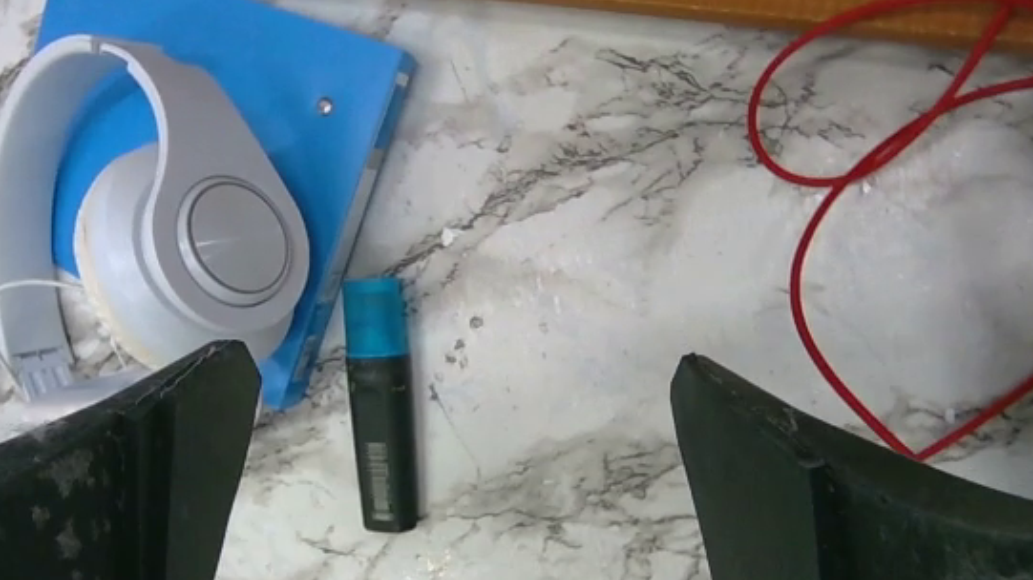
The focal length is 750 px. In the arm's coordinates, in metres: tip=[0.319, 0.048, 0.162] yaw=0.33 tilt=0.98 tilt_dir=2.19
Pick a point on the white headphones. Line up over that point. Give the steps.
White headphones: pixel (191, 233)
Spot straight below the gripper: (621, 344)
Offset right in the picture ≈ -0.127 m
Offset up in the picture ≈ 0.040 m
Picture right, in the arm's axes = (cos(yaw), sin(yaw)) = (cos(0.33), sin(0.33)) = (0.946, 0.324)
Picture up, in the arm's axes = (-sin(yaw), cos(yaw)) = (-0.324, 0.946)
Move = offset right × picture right + offset up × picture up = -0.127 × (0.946, 0.324) + 0.040 × (-0.324, 0.946) = (-0.133, -0.003) m
Target = tip + move = (0.319, 0.048) + (-0.133, -0.003) = (0.186, 0.045) m
Length of the move = √((-0.133)² + (-0.003)²) = 0.133 m
Lined up to begin with (within 0.02 m)? 0.133 ≥ 0.02, so no
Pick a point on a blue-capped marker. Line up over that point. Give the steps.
Blue-capped marker: pixel (373, 304)
Spot straight below the gripper: (621, 344)
Offset right in the picture ≈ -0.098 m
Offset up in the picture ≈ 0.017 m
Picture right, in the arm's axes = (cos(yaw), sin(yaw)) = (cos(0.33), sin(0.33)) = (0.946, 0.324)
Picture up, in the arm's axes = (-sin(yaw), cos(yaw)) = (-0.324, 0.946)
Move = offset right × picture right + offset up × picture up = -0.098 × (0.946, 0.324) + 0.017 × (-0.324, 0.946) = (-0.098, -0.016) m
Target = tip + move = (0.319, 0.048) + (-0.098, -0.016) = (0.221, 0.032) m
Length of the move = √((-0.098)² + (-0.016)²) = 0.099 m
Lined up to begin with (within 0.02 m)? 0.099 ≥ 0.02, so no
